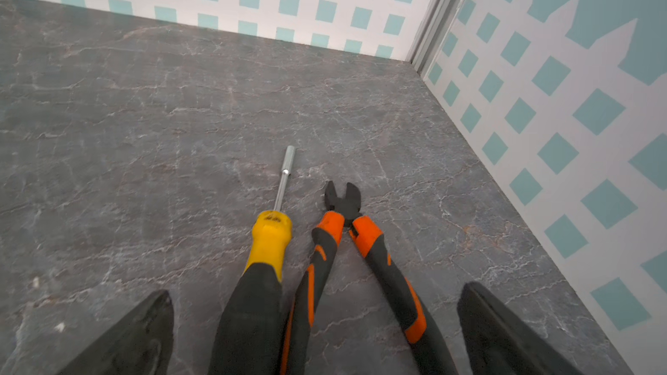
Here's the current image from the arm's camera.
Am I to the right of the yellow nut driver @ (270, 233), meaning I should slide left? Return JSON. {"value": true}
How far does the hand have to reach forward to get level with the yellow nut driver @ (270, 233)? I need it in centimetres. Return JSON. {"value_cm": 7.7}
